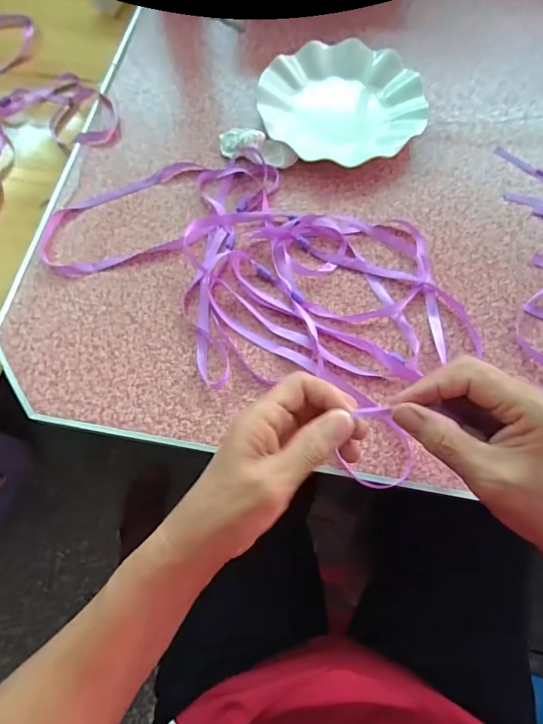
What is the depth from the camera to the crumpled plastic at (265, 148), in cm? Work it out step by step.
Opposite edges: (219, 142), (297, 157)
Physical size parallel to the image plane ≈ 8.9 cm
Size in the image = √((297 − 219)² + (157 − 142)²) = 79 px
Focal length ≈ 420 px
Distance = focal length × physical size / size in the image = 420 × 8.9 / 79 = 47.3 cm
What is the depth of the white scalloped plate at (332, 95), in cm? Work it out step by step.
Opposite edges: (257, 103), (428, 104)
Physical size parallel to the image plane ≈ 20.1 cm
Size in the image = √((428 − 257)² + (104 − 103)²) = 171 px
Distance = focal length × physical size / size in the image = 420 × 20.1 / 171 = 49.4 cm
